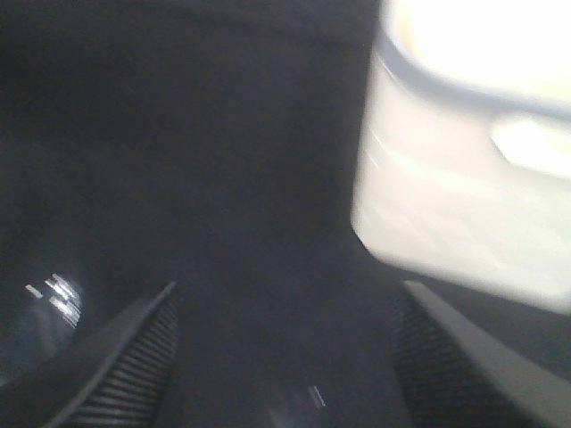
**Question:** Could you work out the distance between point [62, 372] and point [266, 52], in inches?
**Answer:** Around 23.1in.

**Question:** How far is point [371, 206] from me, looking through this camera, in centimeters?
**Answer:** Around 39.3cm.

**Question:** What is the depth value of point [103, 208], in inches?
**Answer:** Around 17.2in.

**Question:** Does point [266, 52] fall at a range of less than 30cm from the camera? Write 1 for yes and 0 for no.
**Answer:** 0

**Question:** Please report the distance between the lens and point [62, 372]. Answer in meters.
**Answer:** Around 0.075m.

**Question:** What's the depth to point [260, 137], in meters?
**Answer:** Around 0.516m.

